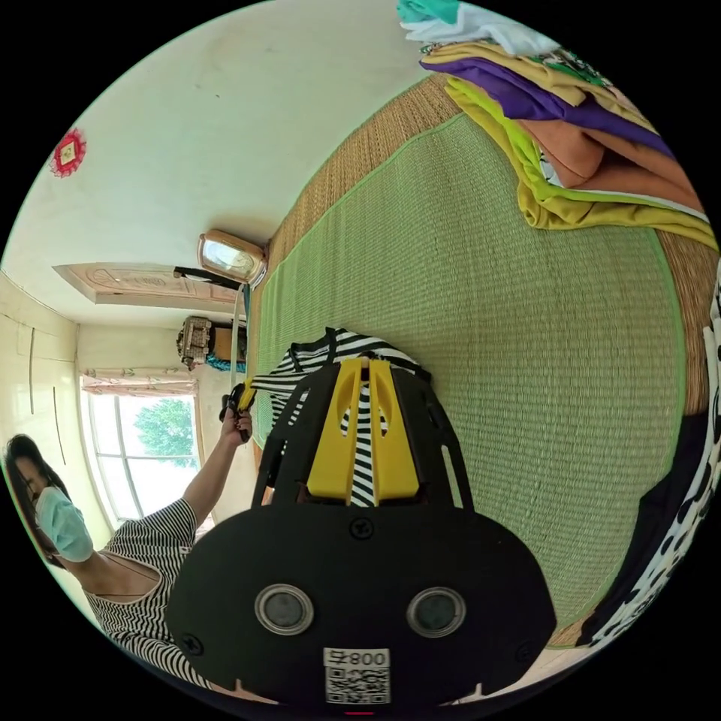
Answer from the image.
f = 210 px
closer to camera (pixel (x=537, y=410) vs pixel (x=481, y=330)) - pixel (x=537, y=410)
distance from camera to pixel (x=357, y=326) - 33.6 centimetres
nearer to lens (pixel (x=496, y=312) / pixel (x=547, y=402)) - pixel (x=547, y=402)
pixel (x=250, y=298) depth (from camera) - 114.5 centimetres
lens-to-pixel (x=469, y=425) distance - 19.0 centimetres
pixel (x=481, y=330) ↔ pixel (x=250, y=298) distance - 131.0 centimetres
